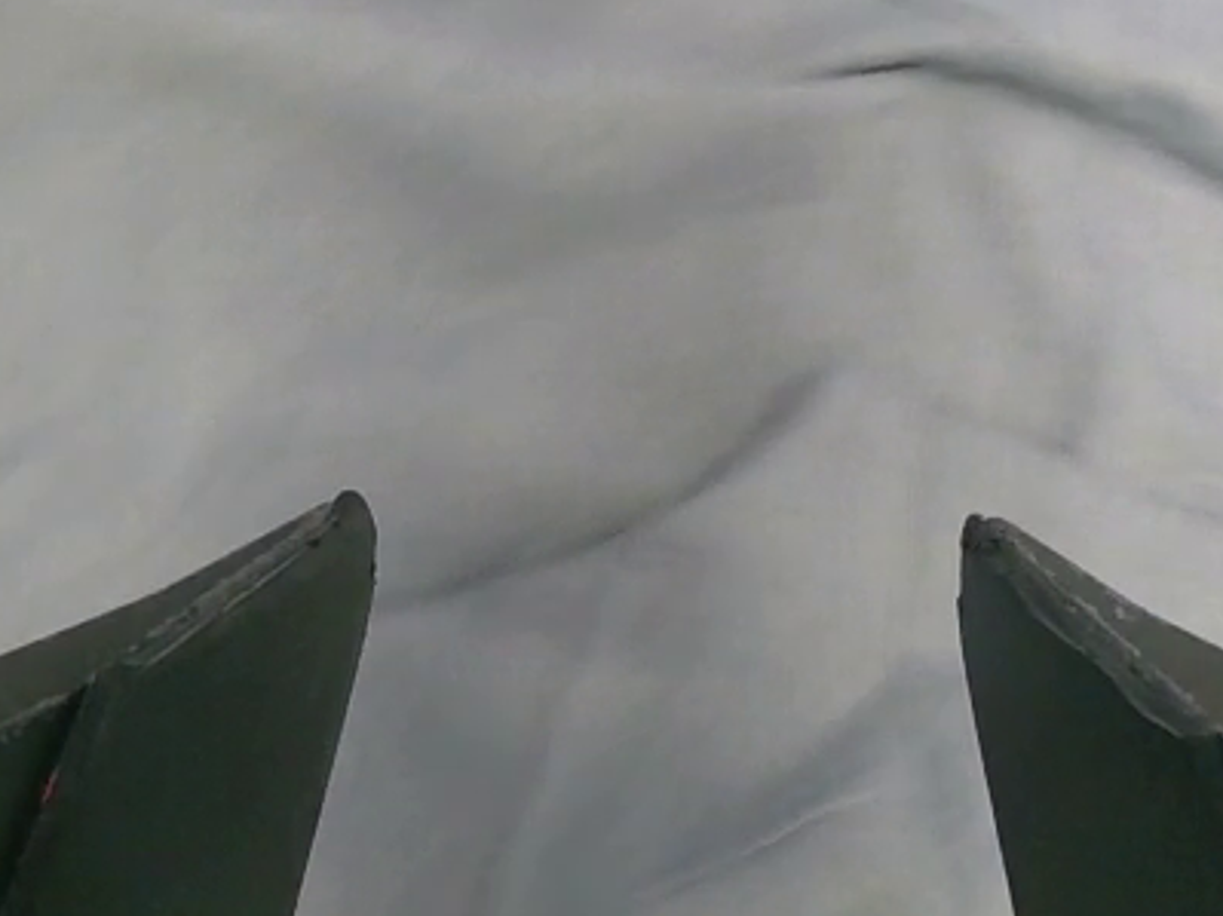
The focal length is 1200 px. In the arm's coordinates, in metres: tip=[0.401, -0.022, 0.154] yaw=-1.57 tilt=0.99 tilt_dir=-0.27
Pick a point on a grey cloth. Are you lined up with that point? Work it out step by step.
Grey cloth: at (458, 87)
Spot straight below the gripper: (461, 497)
Error right in the picture ≈ -0.003 m
Error up in the picture ≈ 0.096 m
Picture right, in the arm's axes = (cos(yaw), sin(yaw)) = (cos(-1.57), sin(-1.57)) = (0.001, -1.000)
Picture up, in the arm's axes = (-sin(yaw), cos(yaw)) = (1.000, 0.001)
Move = error right × picture right + error up × picture up = -0.003 × (0.001, -1.000) + 0.096 × (1.000, 0.001) = (0.096, 0.003) m
Target = tip + move = (0.401, -0.022) + (0.096, 0.003) = (0.497, -0.019) m
Length of the move = √(0.096² + 0.003²) = 0.096 m
Lined up (within 0.02 m)? 0.096 ≥ 0.02, so no
